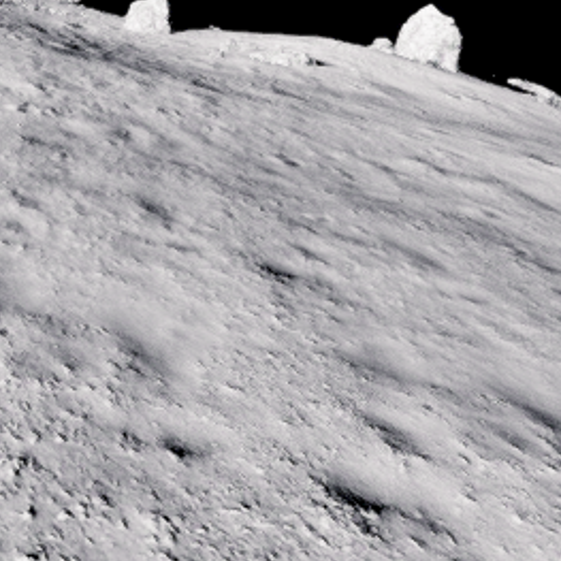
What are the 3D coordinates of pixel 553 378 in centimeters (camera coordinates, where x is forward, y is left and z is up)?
(842, -296, -104)

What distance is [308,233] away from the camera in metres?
11.0

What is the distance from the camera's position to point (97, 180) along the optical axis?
10.9 metres

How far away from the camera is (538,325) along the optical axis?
979 cm

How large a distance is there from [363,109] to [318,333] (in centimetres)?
1880

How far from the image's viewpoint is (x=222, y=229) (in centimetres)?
1021

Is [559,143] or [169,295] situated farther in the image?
[559,143]

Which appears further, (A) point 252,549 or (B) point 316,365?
(B) point 316,365

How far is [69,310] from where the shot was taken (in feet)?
22.4

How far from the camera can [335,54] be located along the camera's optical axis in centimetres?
3430

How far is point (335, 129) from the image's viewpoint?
20165 mm

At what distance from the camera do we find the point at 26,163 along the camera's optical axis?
424 inches

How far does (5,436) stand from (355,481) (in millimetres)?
2721

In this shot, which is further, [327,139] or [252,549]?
[327,139]

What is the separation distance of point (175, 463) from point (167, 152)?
30.3 ft

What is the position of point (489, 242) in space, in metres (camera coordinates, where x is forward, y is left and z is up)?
(12.83, -3.58, 0.75)

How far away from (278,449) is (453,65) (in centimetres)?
3459

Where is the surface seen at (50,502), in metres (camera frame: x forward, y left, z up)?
(4.49, 1.54, -1.46)

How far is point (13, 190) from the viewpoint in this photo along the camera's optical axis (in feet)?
31.1

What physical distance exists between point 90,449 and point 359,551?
2005 millimetres

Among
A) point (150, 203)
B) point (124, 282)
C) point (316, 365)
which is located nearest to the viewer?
point (316, 365)

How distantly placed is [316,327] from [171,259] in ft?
6.83

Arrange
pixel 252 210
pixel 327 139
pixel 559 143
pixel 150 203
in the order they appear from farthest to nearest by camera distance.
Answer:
1. pixel 559 143
2. pixel 327 139
3. pixel 252 210
4. pixel 150 203
